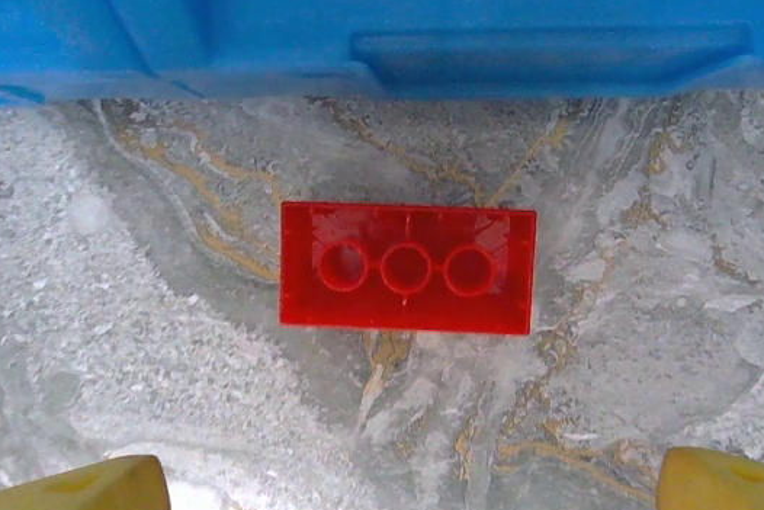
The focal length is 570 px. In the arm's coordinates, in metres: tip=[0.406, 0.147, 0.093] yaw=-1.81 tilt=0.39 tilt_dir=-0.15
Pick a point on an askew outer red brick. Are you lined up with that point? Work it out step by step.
Askew outer red brick: pixel (362, 265)
Spot straight below the gripper: (420, 371)
Gap right in the picture ≈ -0.014 m
Gap up in the picture ≈ 0.033 m
Picture right, in the arm's axes = (cos(yaw), sin(yaw)) = (cos(-1.81), sin(-1.81)) = (-0.237, -0.972)
Picture up, in the arm's axes = (-sin(yaw), cos(yaw)) = (0.972, -0.237)
Move = gap right · picture right + gap up · picture up = -0.014 · (-0.237, -0.972) + 0.033 · (0.972, -0.237) = (0.035, 0.006) m
Goal = tip + move = (0.406, 0.147) + (0.035, 0.006) = (0.441, 0.153) m
Distance to move = √(0.035² + 0.006²) = 0.036 m
Lined up (within 0.02 m)? 0.036 ≥ 0.02, so no
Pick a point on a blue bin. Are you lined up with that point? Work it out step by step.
Blue bin: pixel (125, 6)
Spot straight below the gripper: (420, 371)
Gap right in the picture ≈ -0.046 m
Gap up in the picture ≈ 0.078 m
Picture right, in the arm's axes = (cos(yaw), sin(yaw)) = (cos(-1.81), sin(-1.81)) = (-0.237, -0.972)
Picture up, in the arm's axes = (-sin(yaw), cos(yaw)) = (0.972, -0.237)
Move = gap right · picture right + gap up · picture up = -0.046 · (-0.237, -0.972) + 0.078 · (0.972, -0.237) = (0.087, 0.026) m
Goal = tip + move = (0.406, 0.147) + (0.087, 0.026) = (0.493, 0.173) m
Distance to move = √(0.087² + 0.026²) = 0.091 m
Lined up (within 0.02 m)? 0.091 ≥ 0.02, so no
